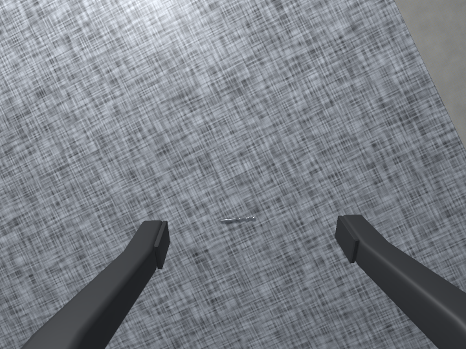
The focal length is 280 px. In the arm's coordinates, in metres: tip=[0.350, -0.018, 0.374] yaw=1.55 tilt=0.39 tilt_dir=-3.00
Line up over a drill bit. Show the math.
Drill bit: at (235, 219)
Going straight down, the gripper lands at: (248, 185)
Error right in the picture ≈ -0.021 m
Error up in the picture ≈ -0.048 m
Picture right, in the arm's axes = (cos(yaw), sin(yaw)) = (cos(1.55), sin(1.55)) = (0.021, 1.000)
Picture up, in the arm's axes = (-sin(yaw), cos(yaw)) = (-1.000, 0.021)
Move = error right * picture right + error up * picture up = -0.021 * (0.021, 1.000) + (-0.048) * (-1.000, 0.021) = (0.048, -0.022) m
Target = tip + move = (0.350, -0.018) + (0.048, -0.022) = (0.398, -0.040) m
Distance to move = sqrt(0.048^2 + (-0.022)^2) = 0.053 m
Lined up before moving (within 0.02 m)? 0.053 >= 0.02, so no
